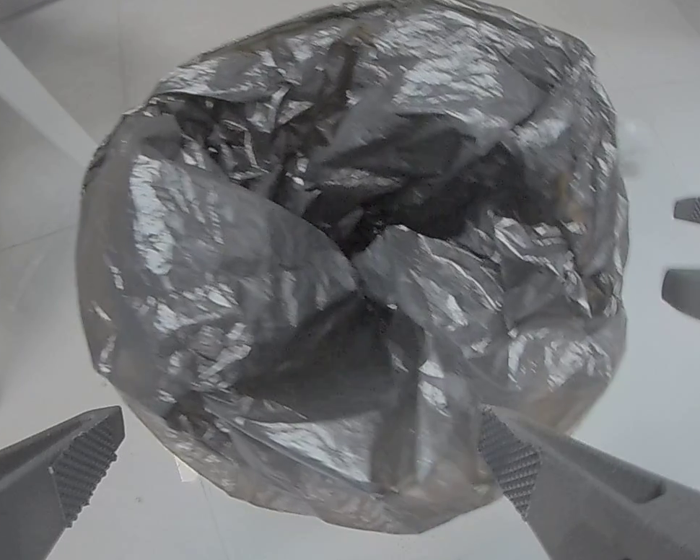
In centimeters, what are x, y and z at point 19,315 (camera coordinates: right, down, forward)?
(-38.0, 5.4, 33.4)

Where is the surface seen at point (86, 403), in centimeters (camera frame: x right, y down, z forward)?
(-27.6, 14.2, 33.5)

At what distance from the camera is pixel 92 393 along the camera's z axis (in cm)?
33.8

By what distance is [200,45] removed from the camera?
1.418 feet

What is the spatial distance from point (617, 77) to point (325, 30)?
2.155 feet

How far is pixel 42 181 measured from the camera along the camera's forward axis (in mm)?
364

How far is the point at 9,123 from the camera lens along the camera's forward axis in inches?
14.48

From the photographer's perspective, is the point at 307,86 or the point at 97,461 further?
the point at 307,86

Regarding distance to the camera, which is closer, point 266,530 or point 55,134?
point 55,134

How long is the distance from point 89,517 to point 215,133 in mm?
425

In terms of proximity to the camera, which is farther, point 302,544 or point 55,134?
point 302,544

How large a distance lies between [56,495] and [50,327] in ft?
1.293

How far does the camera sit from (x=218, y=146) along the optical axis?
0.161 m

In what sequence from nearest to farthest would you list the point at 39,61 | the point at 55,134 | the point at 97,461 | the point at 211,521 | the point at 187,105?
the point at 97,461
the point at 187,105
the point at 55,134
the point at 211,521
the point at 39,61

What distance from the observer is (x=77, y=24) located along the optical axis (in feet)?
1.342

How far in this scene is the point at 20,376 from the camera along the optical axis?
1.059ft

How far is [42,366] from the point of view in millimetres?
330

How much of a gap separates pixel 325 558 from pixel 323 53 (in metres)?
0.444

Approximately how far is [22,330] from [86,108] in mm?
304

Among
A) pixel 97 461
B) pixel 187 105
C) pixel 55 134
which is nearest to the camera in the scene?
pixel 97 461

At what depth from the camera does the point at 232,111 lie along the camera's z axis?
15.7 centimetres

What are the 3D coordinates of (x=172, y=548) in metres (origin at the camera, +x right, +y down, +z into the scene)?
(-0.174, 0.290, 0.323)

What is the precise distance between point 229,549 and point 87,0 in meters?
0.819
